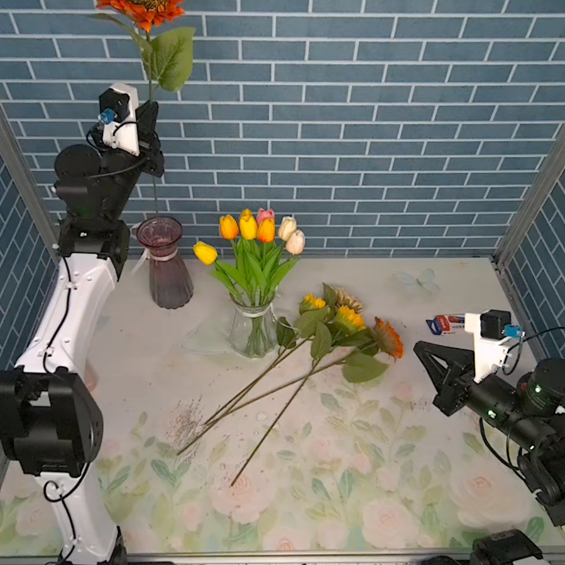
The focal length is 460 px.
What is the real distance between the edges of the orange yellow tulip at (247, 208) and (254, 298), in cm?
18.2
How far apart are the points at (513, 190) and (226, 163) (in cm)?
69.0
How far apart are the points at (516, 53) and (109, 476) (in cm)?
110.5
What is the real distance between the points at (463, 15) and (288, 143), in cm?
39.1
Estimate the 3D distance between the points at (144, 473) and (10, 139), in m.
0.744
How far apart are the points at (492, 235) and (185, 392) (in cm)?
88.8
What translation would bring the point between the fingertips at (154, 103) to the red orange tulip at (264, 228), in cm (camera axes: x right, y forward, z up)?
17.0, 12.9, -17.4
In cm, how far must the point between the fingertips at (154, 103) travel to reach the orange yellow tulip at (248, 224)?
25.9
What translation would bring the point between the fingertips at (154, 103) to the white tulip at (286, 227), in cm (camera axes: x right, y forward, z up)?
21.1, 15.2, -16.8
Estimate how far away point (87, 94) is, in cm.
92.5
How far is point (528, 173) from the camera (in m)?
1.070
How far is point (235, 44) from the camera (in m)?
0.854
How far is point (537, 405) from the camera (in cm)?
52.3
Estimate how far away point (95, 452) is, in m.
0.542
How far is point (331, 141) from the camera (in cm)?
100.0
